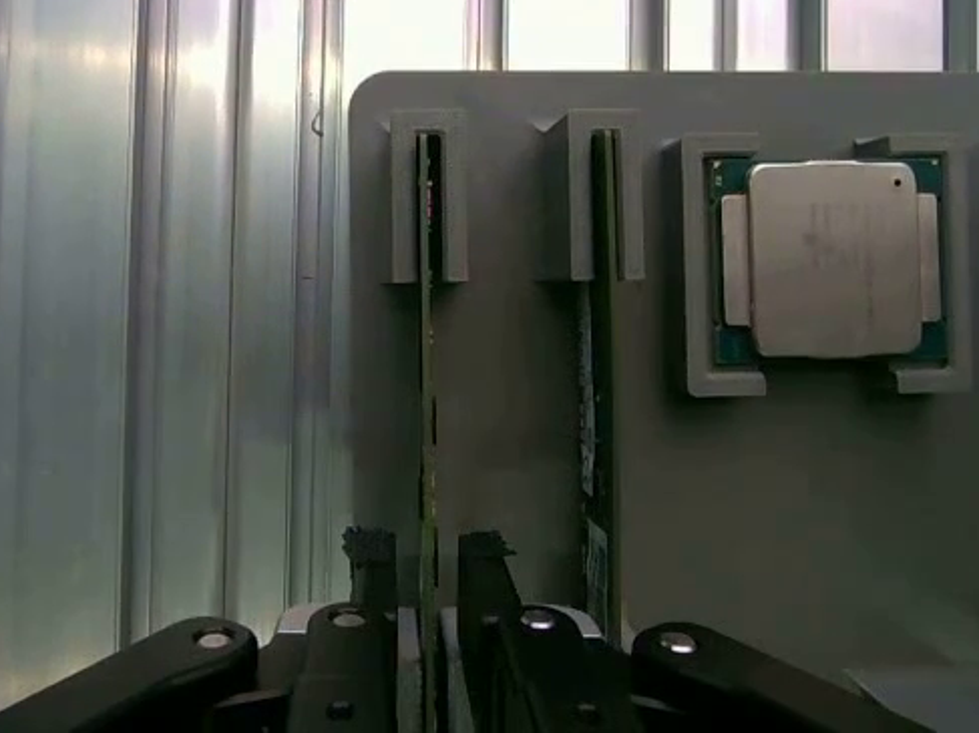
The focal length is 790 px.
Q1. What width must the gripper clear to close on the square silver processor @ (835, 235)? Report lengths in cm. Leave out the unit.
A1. 3.8

